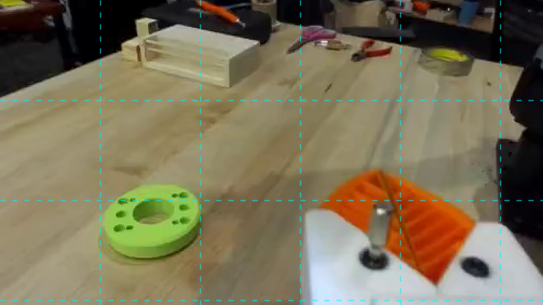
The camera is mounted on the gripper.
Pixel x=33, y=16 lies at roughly 1.36 metres from the camera.
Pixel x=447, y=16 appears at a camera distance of 2.16 metres.
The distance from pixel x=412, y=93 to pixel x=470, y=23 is 1.74 metres.
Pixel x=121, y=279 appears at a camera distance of 0.34 metres.
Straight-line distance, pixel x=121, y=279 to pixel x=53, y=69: 2.94 metres.
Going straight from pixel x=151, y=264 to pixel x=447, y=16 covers 2.27 metres.
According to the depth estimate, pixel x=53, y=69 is 2.83 metres from the camera.
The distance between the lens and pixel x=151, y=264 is 0.35 metres.
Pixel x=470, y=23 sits 2.10 metres from the camera.
